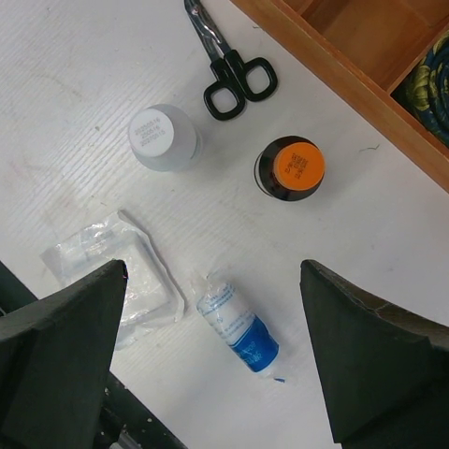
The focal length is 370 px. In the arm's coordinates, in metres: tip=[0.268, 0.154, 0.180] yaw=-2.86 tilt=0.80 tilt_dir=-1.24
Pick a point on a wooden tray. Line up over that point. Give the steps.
Wooden tray: at (361, 46)
Going straight down, the gripper lands at: (223, 227)
Error right in the picture ≈ 0.112 m
Error up in the picture ≈ 0.150 m
Picture right, in the arm's axes = (cos(yaw), sin(yaw)) = (cos(-2.86), sin(-2.86)) = (-0.961, -0.278)
Picture up, in the arm's axes = (-sin(yaw), cos(yaw)) = (0.278, -0.961)
Move = error right · picture right + error up · picture up = 0.112 · (-0.961, -0.278) + 0.150 · (0.278, -0.961) = (-0.066, -0.175) m
Goal = tip + move = (0.268, 0.154) + (-0.066, -0.175) = (0.202, -0.021) m
Length of the move = √((-0.066)² + (-0.175)²) = 0.187 m
Lined up to begin with (within 0.02 m)? 0.187 ≥ 0.02, so no
